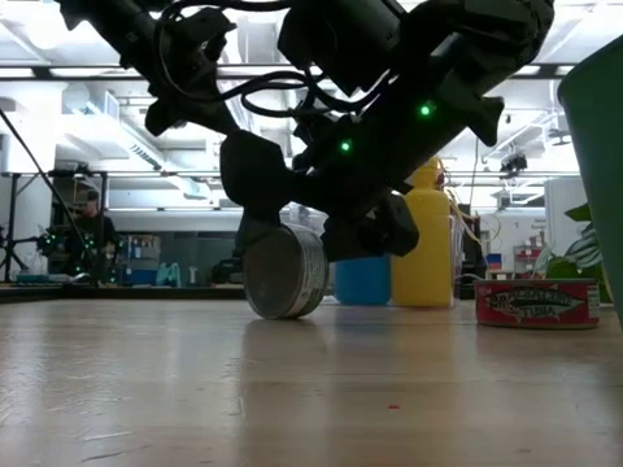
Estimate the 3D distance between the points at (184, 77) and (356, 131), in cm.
24.6
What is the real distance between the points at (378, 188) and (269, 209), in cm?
7.9
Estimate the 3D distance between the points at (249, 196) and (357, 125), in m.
0.09
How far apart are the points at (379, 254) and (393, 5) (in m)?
0.20
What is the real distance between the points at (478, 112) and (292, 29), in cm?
12.8
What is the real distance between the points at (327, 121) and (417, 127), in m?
0.09
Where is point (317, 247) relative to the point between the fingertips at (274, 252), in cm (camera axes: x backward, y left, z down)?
-1.0, -4.0, -0.5
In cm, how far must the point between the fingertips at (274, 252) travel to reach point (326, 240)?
5.0
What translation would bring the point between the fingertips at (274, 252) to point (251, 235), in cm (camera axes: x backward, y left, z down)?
5.8, 1.5, -1.6
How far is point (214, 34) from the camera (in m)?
0.41
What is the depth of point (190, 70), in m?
0.45
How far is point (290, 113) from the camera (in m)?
0.35
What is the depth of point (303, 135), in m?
0.36
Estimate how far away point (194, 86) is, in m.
0.46
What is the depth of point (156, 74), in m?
0.45
